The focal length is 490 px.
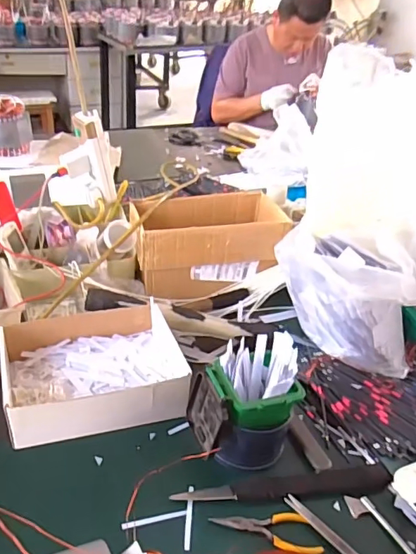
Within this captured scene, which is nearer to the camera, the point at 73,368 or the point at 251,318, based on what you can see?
the point at 73,368

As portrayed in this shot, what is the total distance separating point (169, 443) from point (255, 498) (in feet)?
0.43

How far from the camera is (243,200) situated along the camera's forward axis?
40.32 inches

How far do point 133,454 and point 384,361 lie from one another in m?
0.40

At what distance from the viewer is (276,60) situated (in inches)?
88.67

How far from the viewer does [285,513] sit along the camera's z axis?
1.809ft

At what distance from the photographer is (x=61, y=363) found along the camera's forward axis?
68.7 centimetres

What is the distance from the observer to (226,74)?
7.732ft

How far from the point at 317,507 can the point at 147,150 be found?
4.439 feet

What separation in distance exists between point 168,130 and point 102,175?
1.02m

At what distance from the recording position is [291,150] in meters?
1.48

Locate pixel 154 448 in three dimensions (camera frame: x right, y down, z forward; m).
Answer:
(-0.071, 0.226, 0.616)

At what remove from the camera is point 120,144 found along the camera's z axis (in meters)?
1.67

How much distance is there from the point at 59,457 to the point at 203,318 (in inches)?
12.65

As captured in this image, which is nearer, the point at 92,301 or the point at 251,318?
the point at 92,301

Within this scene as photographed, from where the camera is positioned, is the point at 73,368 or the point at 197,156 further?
the point at 197,156

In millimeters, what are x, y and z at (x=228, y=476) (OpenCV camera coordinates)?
(25, 246, 581)

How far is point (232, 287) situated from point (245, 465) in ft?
1.32

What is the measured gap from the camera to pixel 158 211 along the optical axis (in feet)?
3.17

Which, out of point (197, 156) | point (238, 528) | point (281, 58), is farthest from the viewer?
point (281, 58)

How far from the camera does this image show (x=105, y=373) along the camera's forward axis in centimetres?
67.5

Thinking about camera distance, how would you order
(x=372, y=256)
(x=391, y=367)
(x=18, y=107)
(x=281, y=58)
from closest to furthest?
(x=391, y=367) → (x=372, y=256) → (x=18, y=107) → (x=281, y=58)

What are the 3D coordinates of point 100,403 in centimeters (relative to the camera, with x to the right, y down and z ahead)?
(-14.1, 16.5, 60.9)
